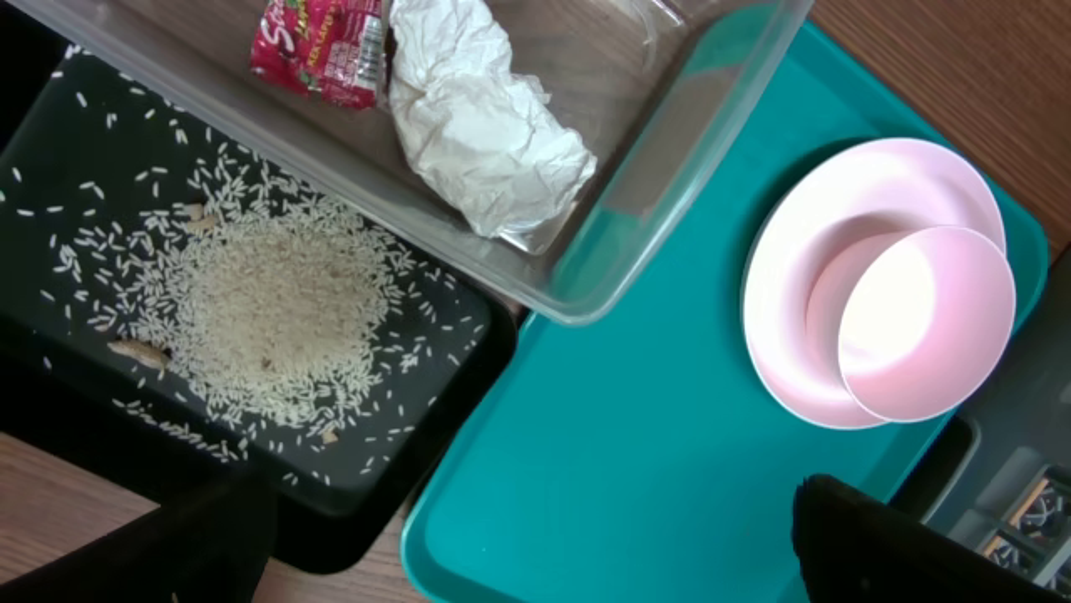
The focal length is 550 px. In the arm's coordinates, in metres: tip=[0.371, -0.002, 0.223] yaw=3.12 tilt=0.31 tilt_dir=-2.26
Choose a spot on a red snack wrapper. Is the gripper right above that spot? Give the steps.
Red snack wrapper: pixel (318, 44)
Going straight down, the gripper lands at: (460, 278)
Gap right in the picture ≈ -0.067 m
Gap up in the picture ≈ 0.119 m
Picture right, in the arm's axes = (cos(yaw), sin(yaw)) = (cos(3.12), sin(3.12)) = (-1.000, 0.022)
Picture up, in the arm's axes = (-sin(yaw), cos(yaw)) = (-0.022, -1.000)
Move = gap right × picture right + gap up × picture up = -0.067 × (-1.000, 0.022) + 0.119 × (-0.022, -1.000) = (0.064, -0.120) m
Target = tip + move = (0.371, -0.002) + (0.064, -0.120) = (0.435, -0.122) m
Length of the move = √(0.064² + (-0.120)²) = 0.136 m
Lined up (within 0.02 m)? 0.136 ≥ 0.02, so no
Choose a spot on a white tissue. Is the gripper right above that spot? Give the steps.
White tissue: pixel (492, 151)
Going straight down, the gripper lands at: (460, 278)
Gap right in the picture ≈ 0.014 m
Gap up in the picture ≈ 0.068 m
Picture right, in the arm's axes = (cos(yaw), sin(yaw)) = (cos(3.12), sin(3.12)) = (-1.000, 0.022)
Picture up, in the arm's axes = (-sin(yaw), cos(yaw)) = (-0.022, -1.000)
Move = gap right × picture right + gap up × picture up = 0.014 × (-1.000, 0.022) + 0.068 × (-0.022, -1.000) = (-0.015, -0.068) m
Target = tip + move = (0.371, -0.002) + (-0.015, -0.068) = (0.356, -0.070) m
Length of the move = √((-0.015)² + (-0.068)²) = 0.070 m
Lined up (within 0.02 m)? 0.070 ≥ 0.02, so no
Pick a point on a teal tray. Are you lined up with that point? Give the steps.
Teal tray: pixel (630, 459)
Going straight down, the gripper lands at: (460, 278)
Gap right in the picture ≈ 0.108 m
Gap up in the picture ≈ -0.126 m
Picture right, in the arm's axes = (cos(yaw), sin(yaw)) = (cos(3.12), sin(3.12)) = (-1.000, 0.022)
Picture up, in the arm's axes = (-sin(yaw), cos(yaw)) = (-0.022, -1.000)
Move = gap right × picture right + gap up × picture up = 0.108 × (-1.000, 0.022) + (-0.126) × (-0.022, -1.000) = (-0.105, 0.128) m
Target = tip + move = (0.371, -0.002) + (-0.105, 0.128) = (0.266, 0.126) m
Length of the move = √((-0.105)² + 0.128²) = 0.166 m
Lined up (within 0.02 m)? 0.166 ≥ 0.02, so no
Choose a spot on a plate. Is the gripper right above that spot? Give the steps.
Plate: pixel (894, 185)
Going straight down, the gripper lands at: (460, 278)
Gap right in the picture ≈ 0.270 m
Gap up in the picture ≈ 0.055 m
Picture right, in the arm's axes = (cos(yaw), sin(yaw)) = (cos(3.12), sin(3.12)) = (-1.000, 0.022)
Picture up, in the arm's axes = (-sin(yaw), cos(yaw)) = (-0.022, -1.000)
Move = gap right × picture right + gap up × picture up = 0.270 × (-1.000, 0.022) + 0.055 × (-0.022, -1.000) = (-0.271, -0.049) m
Target = tip + move = (0.371, -0.002) + (-0.271, -0.049) = (0.100, -0.051) m
Length of the move = √((-0.271)² + (-0.049)²) = 0.275 m
Lined up (within 0.02 m)? 0.275 ≥ 0.02, so no
